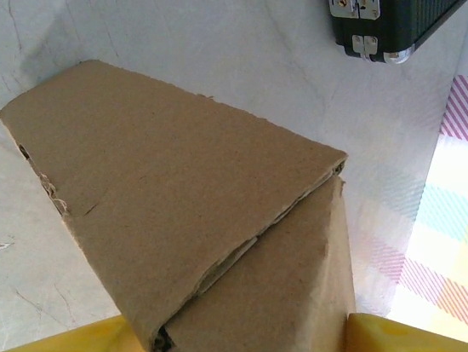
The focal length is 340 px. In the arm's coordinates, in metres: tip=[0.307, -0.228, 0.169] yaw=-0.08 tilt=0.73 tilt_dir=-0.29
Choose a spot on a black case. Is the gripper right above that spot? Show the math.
Black case: pixel (376, 30)
Where the gripper would land: (244, 332)
Gap right in the picture: about 0.205 m
Gap up in the picture: about 0.053 m
Picture right, in the arm's axes = (cos(yaw), sin(yaw)) = (cos(-0.08), sin(-0.08)) = (0.997, -0.080)
Picture up, in the arm's axes = (-sin(yaw), cos(yaw)) = (0.080, 0.997)
Move = gap right * picture right + gap up * picture up = 0.205 * (0.997, -0.080) + 0.053 * (0.080, 0.997) = (0.209, 0.036) m
Target = tip + move = (0.307, -0.228) + (0.209, 0.036) = (0.516, -0.192) m
Length of the move = sqrt(0.209^2 + 0.036^2) = 0.212 m
Lined up (within 0.02 m)? 0.212 >= 0.02, so no
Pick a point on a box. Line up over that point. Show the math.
Box: pixel (202, 210)
Where the gripper would land: (244, 332)
Gap right in the picture: about -0.001 m
Gap up in the picture: about 0.033 m
Picture right, in the arm's axes = (cos(yaw), sin(yaw)) = (cos(-0.08), sin(-0.08)) = (0.997, -0.080)
Picture up, in the arm's axes = (-sin(yaw), cos(yaw)) = (0.080, 0.997)
Move = gap right * picture right + gap up * picture up = -0.001 * (0.997, -0.080) + 0.033 * (0.080, 0.997) = (0.002, 0.033) m
Target = tip + move = (0.307, -0.228) + (0.002, 0.033) = (0.309, -0.195) m
Length of the move = sqrt(0.002^2 + 0.033^2) = 0.033 m
Lined up to begin with (within 0.02 m)? 0.033 >= 0.02, so no
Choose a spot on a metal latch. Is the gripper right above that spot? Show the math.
Metal latch: pixel (364, 46)
Where the gripper would land: (244, 332)
Gap right in the picture: about 0.211 m
Gap up in the picture: about 0.040 m
Picture right, in the arm's axes = (cos(yaw), sin(yaw)) = (cos(-0.08), sin(-0.08)) = (0.997, -0.080)
Picture up, in the arm's axes = (-sin(yaw), cos(yaw)) = (0.080, 0.997)
Move = gap right * picture right + gap up * picture up = 0.211 * (0.997, -0.080) + 0.040 * (0.080, 0.997) = (0.214, 0.023) m
Target = tip + move = (0.307, -0.228) + (0.214, 0.023) = (0.521, -0.205) m
Length of the move = sqrt(0.214^2 + 0.023^2) = 0.215 m
Lined up (within 0.02 m)? 0.215 >= 0.02, so no
